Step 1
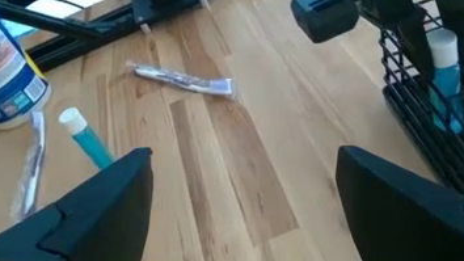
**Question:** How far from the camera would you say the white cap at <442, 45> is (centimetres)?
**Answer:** 30.6 cm

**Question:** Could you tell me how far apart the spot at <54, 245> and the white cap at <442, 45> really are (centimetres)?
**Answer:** 31.2 cm

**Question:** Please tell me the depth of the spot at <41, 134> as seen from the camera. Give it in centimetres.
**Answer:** 57.9 cm

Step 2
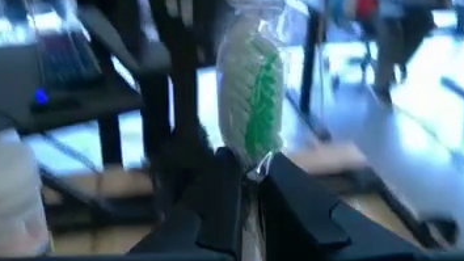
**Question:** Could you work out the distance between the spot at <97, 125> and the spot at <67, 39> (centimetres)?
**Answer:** 45.3 cm

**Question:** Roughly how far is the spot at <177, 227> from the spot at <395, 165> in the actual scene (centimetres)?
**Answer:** 264.3 cm

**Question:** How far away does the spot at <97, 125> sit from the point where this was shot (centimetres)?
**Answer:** 100.5 cm

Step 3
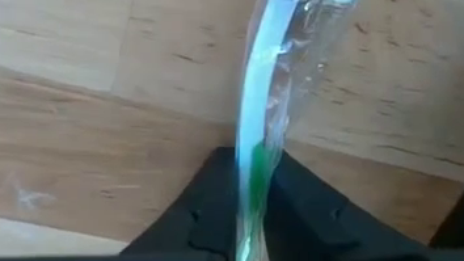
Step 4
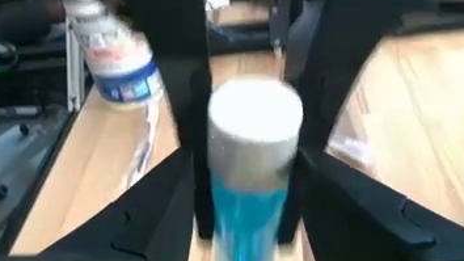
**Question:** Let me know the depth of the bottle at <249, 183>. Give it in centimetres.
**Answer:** 10.9 cm

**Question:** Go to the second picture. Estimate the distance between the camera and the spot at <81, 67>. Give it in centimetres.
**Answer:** 112.1 cm

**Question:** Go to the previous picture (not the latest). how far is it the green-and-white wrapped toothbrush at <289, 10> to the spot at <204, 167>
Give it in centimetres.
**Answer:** 3.7 cm

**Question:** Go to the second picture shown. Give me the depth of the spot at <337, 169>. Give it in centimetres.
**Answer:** 89.7 cm

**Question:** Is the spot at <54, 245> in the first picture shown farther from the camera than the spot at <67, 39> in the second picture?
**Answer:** no

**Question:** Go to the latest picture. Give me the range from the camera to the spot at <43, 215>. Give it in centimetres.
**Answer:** 49.9 cm

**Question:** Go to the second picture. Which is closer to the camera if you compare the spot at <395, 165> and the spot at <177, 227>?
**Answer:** the spot at <177, 227>

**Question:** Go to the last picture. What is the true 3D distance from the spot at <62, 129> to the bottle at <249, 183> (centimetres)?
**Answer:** 56.6 cm

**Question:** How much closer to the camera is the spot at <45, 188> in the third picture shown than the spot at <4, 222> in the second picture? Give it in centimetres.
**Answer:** 43.8 cm

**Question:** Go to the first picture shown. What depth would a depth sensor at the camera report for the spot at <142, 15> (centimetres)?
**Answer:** 68.6 cm

